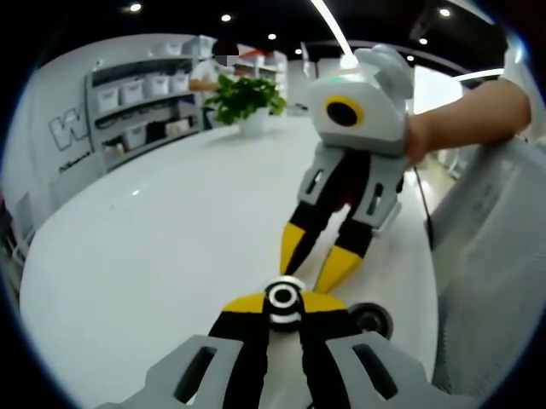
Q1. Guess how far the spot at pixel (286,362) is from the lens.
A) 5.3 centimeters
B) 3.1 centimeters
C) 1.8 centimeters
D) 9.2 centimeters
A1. D) 9.2 centimeters

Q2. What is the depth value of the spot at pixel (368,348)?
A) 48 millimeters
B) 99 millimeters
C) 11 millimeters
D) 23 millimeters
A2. A) 48 millimeters

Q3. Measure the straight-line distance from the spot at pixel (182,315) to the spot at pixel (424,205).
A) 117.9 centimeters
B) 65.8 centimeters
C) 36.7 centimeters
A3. C) 36.7 centimeters

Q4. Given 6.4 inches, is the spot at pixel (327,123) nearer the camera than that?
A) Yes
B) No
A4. A) Yes

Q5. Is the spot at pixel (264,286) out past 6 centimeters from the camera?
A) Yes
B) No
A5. A) Yes

